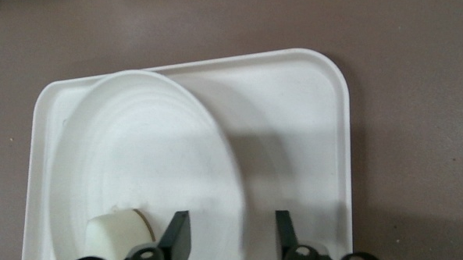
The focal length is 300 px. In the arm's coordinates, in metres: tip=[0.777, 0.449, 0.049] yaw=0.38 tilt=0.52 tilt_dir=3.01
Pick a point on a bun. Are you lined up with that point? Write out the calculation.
Bun: pixel (117, 236)
Where the gripper would land: (260, 213)
Error right in the picture ≈ -0.088 m
Error up in the picture ≈ -0.015 m
Picture right, in the arm's axes = (cos(yaw), sin(yaw)) = (cos(0.38), sin(0.38)) = (0.929, 0.371)
Picture up, in the arm's axes = (-sin(yaw), cos(yaw)) = (-0.371, 0.929)
Move = error right * picture right + error up * picture up = -0.088 * (0.929, 0.371) + (-0.015) * (-0.371, 0.929) = (-0.076, -0.047) m
Target = tip + move = (0.777, 0.449) + (-0.076, -0.047) = (0.701, 0.402) m
Distance to move = sqrt((-0.076)^2 + (-0.047)^2) = 0.089 m
Lined up (within 0.02 m)? 0.089 >= 0.02, so no
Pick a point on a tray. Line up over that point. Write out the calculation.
Tray: pixel (304, 122)
Where the gripper would land: (260, 213)
Error right in the picture ≈ 0.031 m
Error up in the picture ≈ 0.058 m
Picture right, in the arm's axes = (cos(yaw), sin(yaw)) = (cos(0.38), sin(0.38)) = (0.929, 0.371)
Picture up, in the arm's axes = (-sin(yaw), cos(yaw)) = (-0.371, 0.929)
Move = error right * picture right + error up * picture up = 0.031 * (0.929, 0.371) + 0.058 * (-0.371, 0.929) = (0.007, 0.065) m
Target = tip + move = (0.777, 0.449) + (0.007, 0.065) = (0.784, 0.514) m
Distance to move = sqrt(0.007^2 + 0.065^2) = 0.065 m
Lined up before moving (within 0.02 m)? 0.065 >= 0.02, so no
